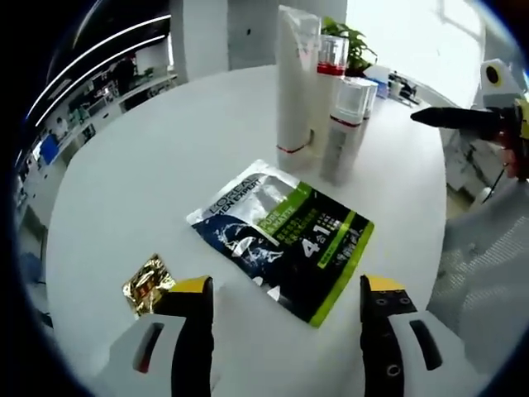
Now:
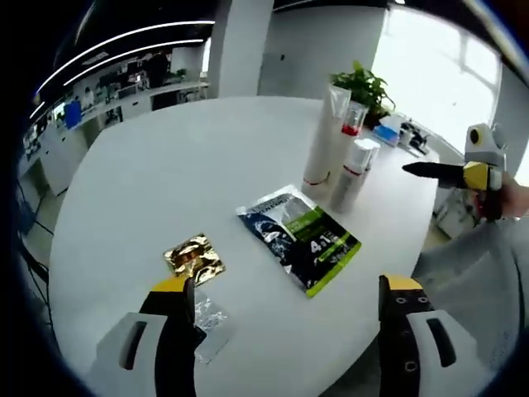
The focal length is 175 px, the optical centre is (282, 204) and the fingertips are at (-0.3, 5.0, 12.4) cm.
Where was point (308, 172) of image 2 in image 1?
[282, 135]
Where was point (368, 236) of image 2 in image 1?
[380, 210]
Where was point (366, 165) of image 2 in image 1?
[364, 111]
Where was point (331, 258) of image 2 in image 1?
[336, 258]
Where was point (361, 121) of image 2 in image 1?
[344, 57]
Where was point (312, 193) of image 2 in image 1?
[292, 165]
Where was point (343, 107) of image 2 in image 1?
[312, 36]
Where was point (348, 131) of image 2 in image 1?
[327, 70]
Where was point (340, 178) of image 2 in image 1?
[329, 134]
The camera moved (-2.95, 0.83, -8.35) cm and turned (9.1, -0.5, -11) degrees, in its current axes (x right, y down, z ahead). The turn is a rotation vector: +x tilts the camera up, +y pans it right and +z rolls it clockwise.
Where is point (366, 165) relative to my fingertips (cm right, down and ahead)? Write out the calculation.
Match in image 1: (364, 111)
Lens distortion: too large to triangulate
Depth: about 23.1 cm
Right of the camera: about 12.3 cm
Down from the camera: about -5.7 cm
Offset = (right, down, depth) - fingertips = (12.3, -5.7, 23.1) - (-0.3, 5.0, 12.4) = (12.6, -10.7, 10.7) cm
Would the fingertips close on that exact spot? no
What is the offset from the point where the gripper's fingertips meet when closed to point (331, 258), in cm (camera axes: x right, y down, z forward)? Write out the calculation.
Match in image 1: (336, 258)
Lens distortion: small
Corrected for the turn = (336, 258) rotated by (-9.1, 0.5, 11) degrees = (327, 301)
Disparity in y = 301 - 258 = 43 px
Pixels from centre = 301 - 204 = 97 px
Depth = (focal length * move down - pixels from centre * move ahead) / disparity = (175 * 0.83 - 97 * (-8.35)) / 43 = (145.25 - (-809.95)) / 43 = 955.2 / 43 = 22.2 cm
Right of the camera: about 6.6 cm
Down from the camera: about 7.3 cm
Offset = (right, down, depth) - fingertips = (6.6, 7.3, 22.2) - (-0.3, 5.0, 12.4) = (6.9, 2.3, 9.8) cm
Would the fingertips close on that exact spot? no
